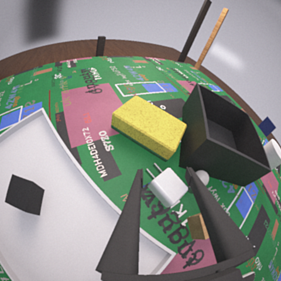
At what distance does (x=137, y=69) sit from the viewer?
13.19 inches

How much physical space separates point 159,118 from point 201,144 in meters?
0.071

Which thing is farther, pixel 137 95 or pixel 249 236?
pixel 137 95

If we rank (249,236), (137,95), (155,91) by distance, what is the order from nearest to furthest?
(249,236) → (137,95) → (155,91)

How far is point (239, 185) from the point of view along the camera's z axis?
0.569ft

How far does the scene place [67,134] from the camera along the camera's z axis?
159mm

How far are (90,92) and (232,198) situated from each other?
12.30 inches

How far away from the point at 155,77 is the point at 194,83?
15.0 centimetres

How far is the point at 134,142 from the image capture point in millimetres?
176

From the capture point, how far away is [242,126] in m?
0.226

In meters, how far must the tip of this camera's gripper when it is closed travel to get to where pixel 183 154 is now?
0.050

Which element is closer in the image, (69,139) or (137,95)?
(69,139)

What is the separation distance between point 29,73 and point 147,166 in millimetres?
386

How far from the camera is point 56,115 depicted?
17.4cm

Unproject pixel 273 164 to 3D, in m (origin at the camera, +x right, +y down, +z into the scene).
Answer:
(0.243, 0.045, 0.143)

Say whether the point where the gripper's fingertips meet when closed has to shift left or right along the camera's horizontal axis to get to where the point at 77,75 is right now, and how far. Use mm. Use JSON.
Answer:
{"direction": "left", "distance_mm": 178}

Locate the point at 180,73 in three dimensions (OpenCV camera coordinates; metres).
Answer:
(0.140, -0.242, 0.407)

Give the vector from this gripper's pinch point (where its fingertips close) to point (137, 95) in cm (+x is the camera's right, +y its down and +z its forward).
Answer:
(-3.2, -12.8, 11.4)

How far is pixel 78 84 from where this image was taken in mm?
232

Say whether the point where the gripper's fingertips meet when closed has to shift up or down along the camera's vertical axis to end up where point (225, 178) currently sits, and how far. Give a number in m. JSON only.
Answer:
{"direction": "down", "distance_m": 0.025}

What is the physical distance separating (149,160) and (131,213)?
9.2cm

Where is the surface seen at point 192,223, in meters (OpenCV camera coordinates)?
(0.058, 0.094, 0.117)

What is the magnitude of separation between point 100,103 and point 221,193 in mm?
247

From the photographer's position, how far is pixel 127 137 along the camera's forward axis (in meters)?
0.179

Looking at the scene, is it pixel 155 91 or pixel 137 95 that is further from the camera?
pixel 155 91

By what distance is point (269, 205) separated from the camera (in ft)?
0.522

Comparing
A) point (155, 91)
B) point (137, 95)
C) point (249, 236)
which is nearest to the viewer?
point (249, 236)
